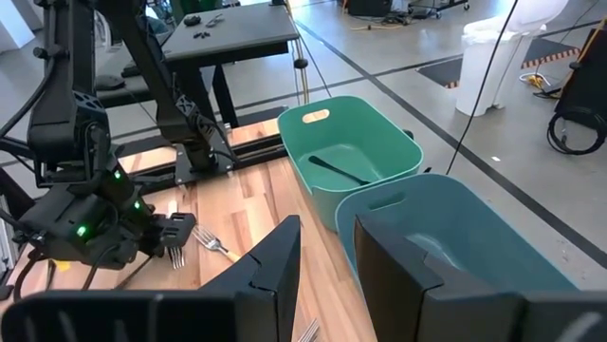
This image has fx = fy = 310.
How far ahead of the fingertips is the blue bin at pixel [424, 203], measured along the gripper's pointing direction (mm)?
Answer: About 321 mm.
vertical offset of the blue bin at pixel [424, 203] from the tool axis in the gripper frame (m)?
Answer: Down: 0.152 m.
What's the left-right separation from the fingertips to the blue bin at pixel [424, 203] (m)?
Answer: Right: 0.175 m.
